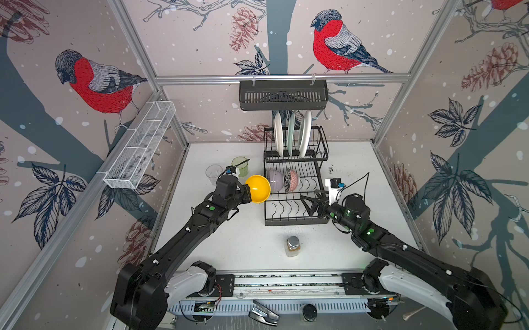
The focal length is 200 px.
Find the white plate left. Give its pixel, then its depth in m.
(277, 128), 0.781 m
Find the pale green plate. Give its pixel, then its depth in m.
(291, 128), 0.777 m
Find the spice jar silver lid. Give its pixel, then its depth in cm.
(293, 247), 73.4 cm
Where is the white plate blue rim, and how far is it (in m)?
(305, 136), 0.770 m
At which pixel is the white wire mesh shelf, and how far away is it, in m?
(150, 126), 0.869 m
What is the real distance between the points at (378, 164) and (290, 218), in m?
0.612
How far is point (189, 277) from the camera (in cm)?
57.1
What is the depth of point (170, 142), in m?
1.135
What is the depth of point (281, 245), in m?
0.838
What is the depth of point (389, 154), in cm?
114.0
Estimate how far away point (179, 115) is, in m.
1.121
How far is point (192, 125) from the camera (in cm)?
118.3
